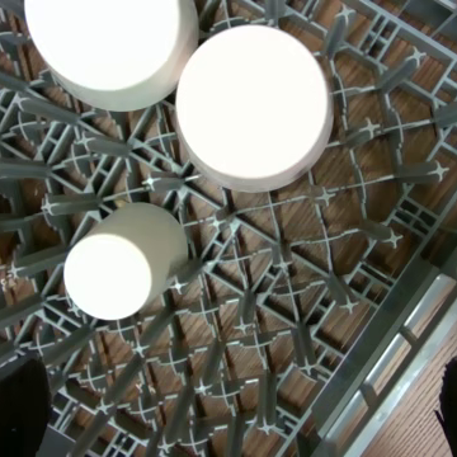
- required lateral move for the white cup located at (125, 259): Left.
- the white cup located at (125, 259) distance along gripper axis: 15 centimeters.
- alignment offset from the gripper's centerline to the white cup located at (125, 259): Left by 8 centimeters; down by 5 centimeters.
